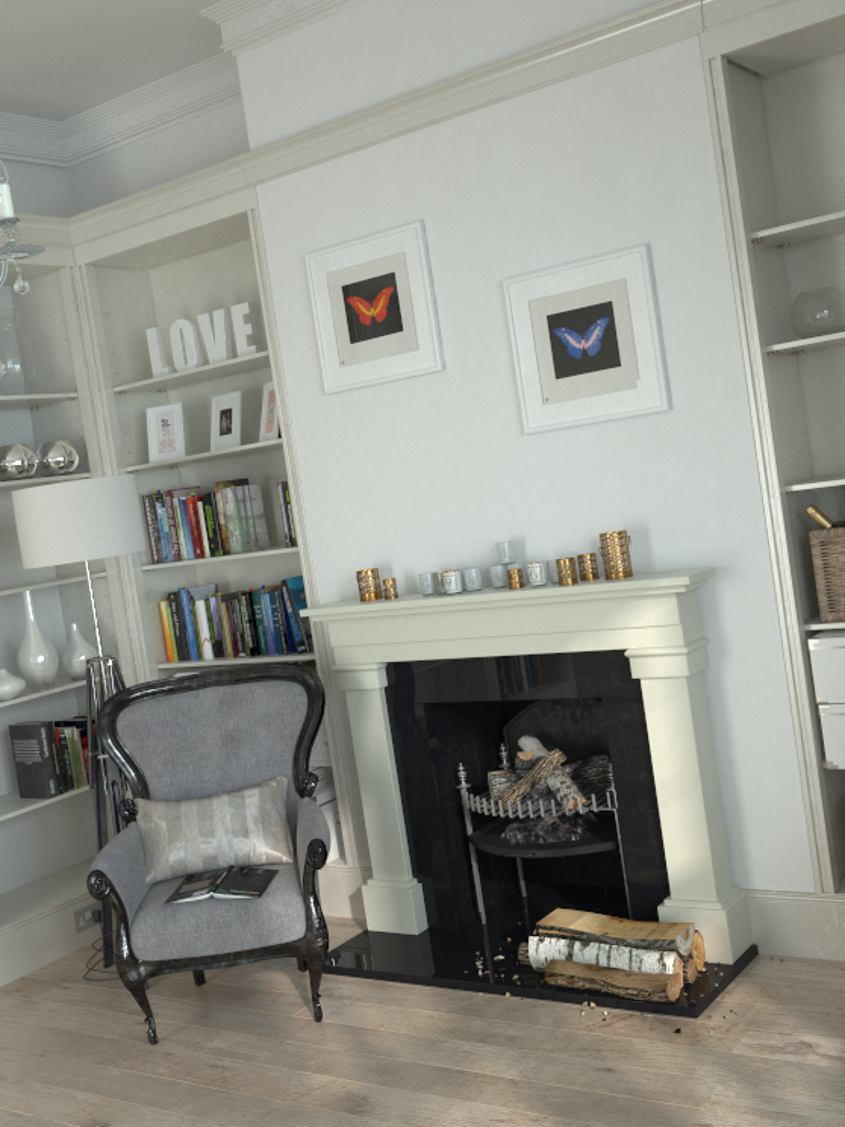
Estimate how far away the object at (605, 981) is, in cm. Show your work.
Endpoints: (544, 975), (682, 986)
Real span ~ 39.9 cm
Apparent span = sqrt((682 - 544)**2 + (986 - 975)**2) = 138 px
Focal length ~ 1340 px
Distance from the camera = focal length * real span / apparent span = 1340 * 39.9 / 138 = 387.4 cm
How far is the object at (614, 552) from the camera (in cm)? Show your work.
Endpoints: (613, 531), (618, 579)
Real span ~ 14.7 cm
Apparent span = sqrt((618 - 613)**2 + (579 - 531)**2) = 48 px
Distance from the camera = focal length * real span / apparent span = 1340 * 14.7 / 48 = 410.4 cm
